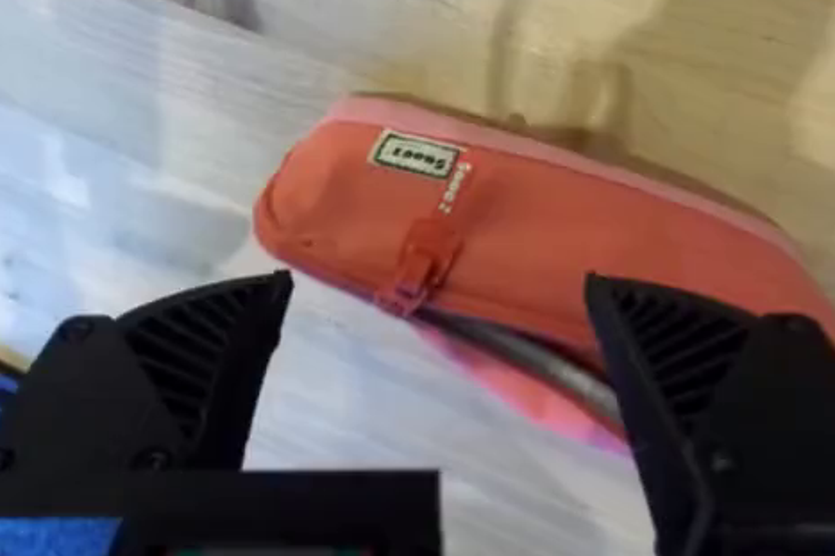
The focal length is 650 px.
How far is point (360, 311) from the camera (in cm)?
35.5
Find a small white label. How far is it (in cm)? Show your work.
Location: (413, 154)
Edge pixels: (377, 145), (453, 164)
Apparent size = sqrt((453 - 377)^2 + (164 - 145)^2) = 78 px
Actual size ≈ 3.3 cm
Distance = focal length * actual size / apparent size = 650 * 3.3 / 78 = 27.5 cm
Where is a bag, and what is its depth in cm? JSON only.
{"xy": [453, 219], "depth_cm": 24.0}
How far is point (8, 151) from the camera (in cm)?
38.9
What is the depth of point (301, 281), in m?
0.36
